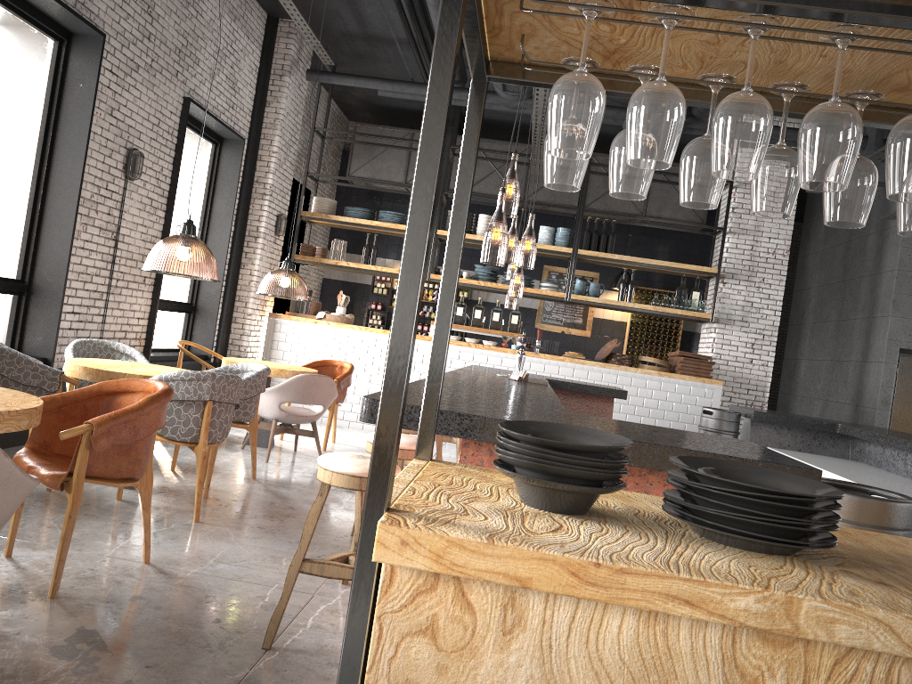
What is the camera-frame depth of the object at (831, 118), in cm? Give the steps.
Edges: (837, 25), (825, 192)
Actual size across the line of sight ≈ 28.6 cm
Size in the image = √((837 − 825)² + (192 − 25)²) = 167 px
Focal length ≈ 790 px
Distance = focal length × actual size ÷ size in the image = 790 × 28.6 ÷ 167 = 135.3 cm
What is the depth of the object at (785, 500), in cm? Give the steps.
Edges: (666, 473), (839, 506)
Actual size across the line of sight ≈ 32.6 cm
Size in the image = √((839 − 666)² + (506 − 473)²) = 176 px
Distance = focal length × actual size ÷ size in the image = 790 × 32.6 ÷ 176 = 146.3 cm
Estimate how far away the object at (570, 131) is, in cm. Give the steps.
Edges: (583, 53), (563, 191)
Actual size across the line of sight ≈ 29.6 cm
Size in the image = √((583 − 563)² + (191 − 53)²) = 139 px
Distance = focal length × actual size ÷ size in the image = 790 × 29.6 ÷ 139 = 168.2 cm
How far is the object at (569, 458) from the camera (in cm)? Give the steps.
Edges: (495, 452), (628, 463)
Actual size across the line of sight ≈ 25.7 cm
Size in the image = √((628 − 495)² + (463 − 452)²) = 133 px
Distance = focal length × actual size ÷ size in the image = 790 × 25.7 ÷ 133 = 152.7 cm
